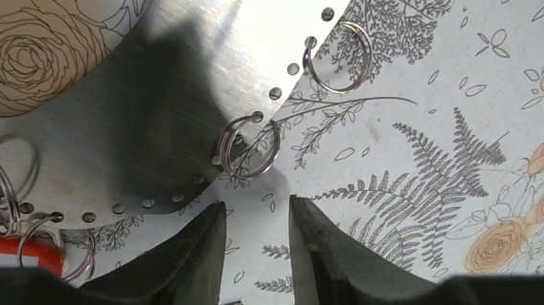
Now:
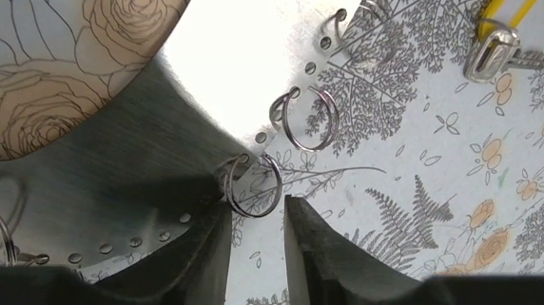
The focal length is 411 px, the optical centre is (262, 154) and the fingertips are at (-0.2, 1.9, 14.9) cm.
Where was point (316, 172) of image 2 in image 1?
[330, 102]
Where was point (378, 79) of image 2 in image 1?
out of view
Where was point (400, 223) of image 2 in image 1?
[439, 166]
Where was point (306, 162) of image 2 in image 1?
[317, 89]
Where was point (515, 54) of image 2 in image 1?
out of view
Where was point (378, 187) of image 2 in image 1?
[408, 122]
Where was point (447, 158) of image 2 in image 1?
[494, 87]
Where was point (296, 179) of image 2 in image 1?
[307, 109]
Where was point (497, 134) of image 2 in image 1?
out of view
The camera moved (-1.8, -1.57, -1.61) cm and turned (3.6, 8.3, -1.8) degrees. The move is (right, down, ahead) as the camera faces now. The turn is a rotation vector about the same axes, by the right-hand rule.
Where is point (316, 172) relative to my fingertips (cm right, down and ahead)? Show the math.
Same point in image 1: (330, 102)
Lens distortion: small
Corrected for the turn = (330, 102) rotated by (-3.6, -8.3, 1.8) degrees = (271, 130)
Parallax in x = 271 − 316 = -45 px
Pixels from centre = 271 − 262 = 9 px
Depth = (focal length × move right − pixels from centre × move ahead) ÷ parallax = (411 × (-1.8) − 9 × (-1.61)) ÷ (-45) = (-739.8 − (-14.49)) ÷ (-45) = -725.31 ÷ (-45) = 16.1 cm
Right of the camera = (x − centre x) × depth ÷ focal length = (316 − 262) × 16.1 ÷ 411 = 2.1 cm
Down from the camera = (y − centre y) × depth ÷ focal length = (172 − 154) × 16.1 ÷ 411 = 0.7 cm
Offset = (right, down, depth) − fingertips = (2.1, 0.7, 16.1) − (-0.2, 1.9, 14.9) = (2.3, -1.2, 1.2) cm
If I closed now, would that point be between the fingertips? no
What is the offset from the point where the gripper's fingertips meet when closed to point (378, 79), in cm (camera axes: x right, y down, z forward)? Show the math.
Same point in image 1: out of view, so can't triangulate
Depth by eye ≈ 15.5 cm
Right of the camera = (x − centre x) × depth ÷ focal length = (378 − 262) × 15.5 ÷ 411 = 4.4 cm
Down from the camera = (y − centre y) × depth ÷ focal length = (79 − 154) × 15.5 ÷ 411 = -2.8 cm
Offset = (right, down, depth) − fingertips = (4.4, -2.8, 15.5) − (-0.2, 1.9, 14.9) = (4.6, -4.7, 0.6) cm
If I closed now, would that point be between the fingertips? no
